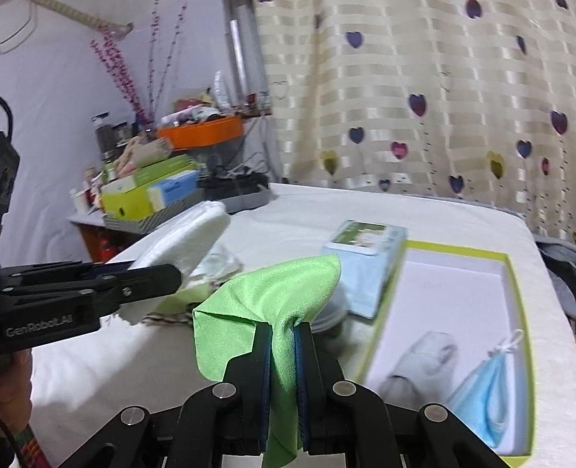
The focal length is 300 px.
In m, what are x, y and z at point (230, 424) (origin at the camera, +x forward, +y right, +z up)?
(0.065, -0.015, -0.050)

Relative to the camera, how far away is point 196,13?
34.21 inches

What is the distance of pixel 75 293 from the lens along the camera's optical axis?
0.350ft

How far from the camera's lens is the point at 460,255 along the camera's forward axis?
1.148 ft

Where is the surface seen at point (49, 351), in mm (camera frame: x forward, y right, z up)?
(296, -341, -160)

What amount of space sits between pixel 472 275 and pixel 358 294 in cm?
18.7

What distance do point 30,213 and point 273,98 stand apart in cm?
105.0

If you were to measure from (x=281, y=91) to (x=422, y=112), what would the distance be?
378 millimetres

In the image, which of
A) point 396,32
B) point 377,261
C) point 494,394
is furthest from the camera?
point 396,32

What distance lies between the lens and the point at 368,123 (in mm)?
740

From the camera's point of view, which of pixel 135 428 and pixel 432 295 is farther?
pixel 432 295

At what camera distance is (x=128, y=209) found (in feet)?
2.28

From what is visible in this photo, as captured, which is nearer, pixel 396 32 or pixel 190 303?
pixel 190 303

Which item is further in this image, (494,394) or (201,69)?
(201,69)

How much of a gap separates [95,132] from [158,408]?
4.157ft

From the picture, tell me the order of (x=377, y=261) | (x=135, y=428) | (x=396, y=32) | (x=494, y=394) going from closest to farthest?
(x=135, y=428), (x=494, y=394), (x=377, y=261), (x=396, y=32)

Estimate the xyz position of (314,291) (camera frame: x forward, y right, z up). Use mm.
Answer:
(126, 11, -25)

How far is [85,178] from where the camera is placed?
1.06 metres

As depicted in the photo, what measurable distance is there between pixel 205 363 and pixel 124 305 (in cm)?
6.0

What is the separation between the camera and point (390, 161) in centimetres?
76.6

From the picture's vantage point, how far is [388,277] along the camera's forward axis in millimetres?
311

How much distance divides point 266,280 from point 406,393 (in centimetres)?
13.1

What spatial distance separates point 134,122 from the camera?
1235 millimetres
